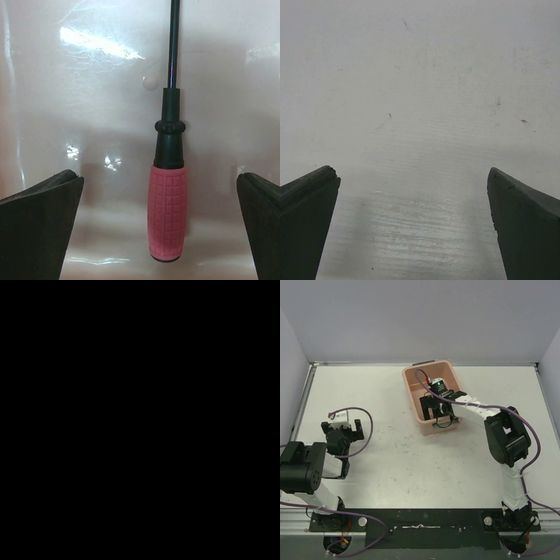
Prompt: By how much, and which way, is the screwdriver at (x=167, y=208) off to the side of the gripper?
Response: Right 0.005 m.

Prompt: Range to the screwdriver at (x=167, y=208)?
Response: 0.146 m.

